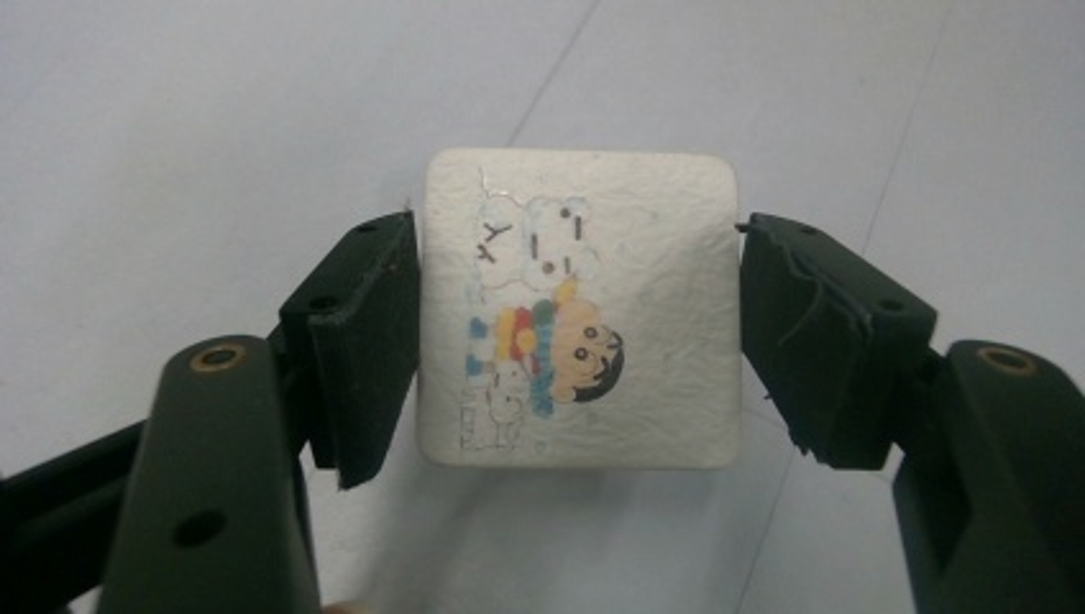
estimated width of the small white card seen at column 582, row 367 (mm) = 52
